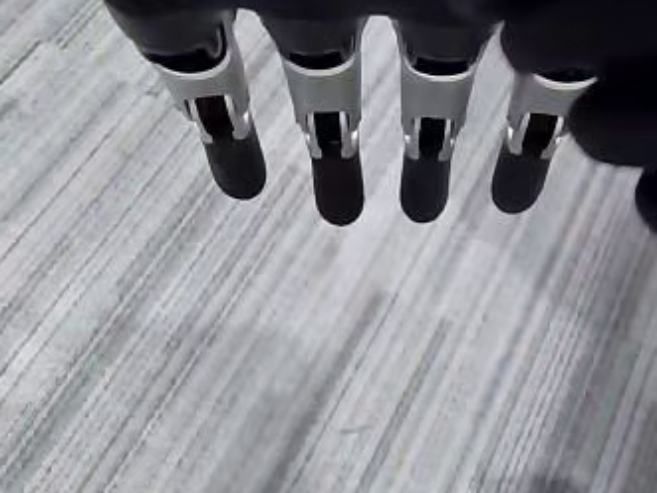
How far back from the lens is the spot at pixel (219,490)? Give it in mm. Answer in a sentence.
From the viewpoint of this photo, the spot at pixel (219,490) is 508 mm away.
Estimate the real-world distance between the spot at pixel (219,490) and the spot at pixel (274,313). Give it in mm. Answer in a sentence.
The Euclidean distance from the spot at pixel (219,490) to the spot at pixel (274,313) measures 157 mm.
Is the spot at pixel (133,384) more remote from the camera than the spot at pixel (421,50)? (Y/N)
Y
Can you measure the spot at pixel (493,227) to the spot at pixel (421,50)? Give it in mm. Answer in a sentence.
From the spot at pixel (493,227) to the spot at pixel (421,50) it is 497 mm.
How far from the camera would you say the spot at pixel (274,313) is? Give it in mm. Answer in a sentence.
Looking through the camera, the spot at pixel (274,313) is about 570 mm away.
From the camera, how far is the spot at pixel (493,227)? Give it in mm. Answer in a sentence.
Looking through the camera, the spot at pixel (493,227) is about 600 mm away.
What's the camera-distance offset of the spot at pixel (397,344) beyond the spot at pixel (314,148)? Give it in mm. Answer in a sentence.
Depth-wise, the spot at pixel (397,344) exceeds the spot at pixel (314,148) by 383 mm.
